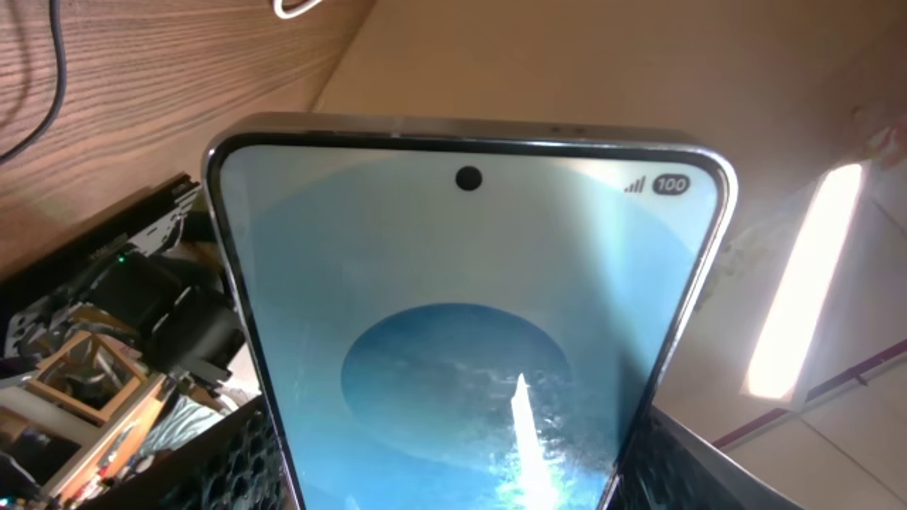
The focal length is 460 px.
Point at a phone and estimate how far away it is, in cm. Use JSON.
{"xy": [468, 257], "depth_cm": 6.9}
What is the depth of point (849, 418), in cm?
198.3
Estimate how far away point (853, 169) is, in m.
1.931
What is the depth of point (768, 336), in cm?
179.3
